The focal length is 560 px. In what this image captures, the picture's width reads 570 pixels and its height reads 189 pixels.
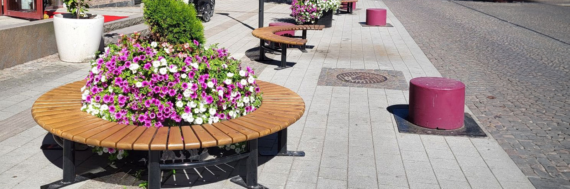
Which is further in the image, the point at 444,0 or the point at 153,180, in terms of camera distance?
the point at 444,0

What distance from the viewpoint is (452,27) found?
54.6 feet

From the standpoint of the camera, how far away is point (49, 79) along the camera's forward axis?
788 cm

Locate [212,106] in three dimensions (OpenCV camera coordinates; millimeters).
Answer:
(-550, 91, 4285)

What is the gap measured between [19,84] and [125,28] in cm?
482

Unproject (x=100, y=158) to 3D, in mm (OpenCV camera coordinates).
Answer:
(-1579, 552, 4828)

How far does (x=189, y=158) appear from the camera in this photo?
4371 mm

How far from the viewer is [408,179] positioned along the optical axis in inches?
181

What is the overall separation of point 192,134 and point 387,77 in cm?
532

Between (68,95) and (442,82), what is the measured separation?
376cm

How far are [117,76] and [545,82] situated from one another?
6935 mm

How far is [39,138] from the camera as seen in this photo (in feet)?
17.5

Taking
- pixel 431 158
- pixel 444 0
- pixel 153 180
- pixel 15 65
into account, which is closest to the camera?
pixel 153 180

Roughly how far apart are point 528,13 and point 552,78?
13.8 m

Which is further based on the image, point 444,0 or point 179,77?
point 444,0

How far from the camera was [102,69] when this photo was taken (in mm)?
4359

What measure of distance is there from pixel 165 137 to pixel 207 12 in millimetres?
12312

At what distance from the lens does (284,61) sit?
9320 mm

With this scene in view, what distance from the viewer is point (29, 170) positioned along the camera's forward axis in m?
4.53

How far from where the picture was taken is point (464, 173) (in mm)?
4746

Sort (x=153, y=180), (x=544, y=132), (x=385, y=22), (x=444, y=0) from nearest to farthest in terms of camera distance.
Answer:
(x=153, y=180) → (x=544, y=132) → (x=385, y=22) → (x=444, y=0)

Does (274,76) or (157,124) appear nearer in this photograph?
(157,124)

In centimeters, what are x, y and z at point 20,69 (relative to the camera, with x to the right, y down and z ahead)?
(-396, -38, 842)
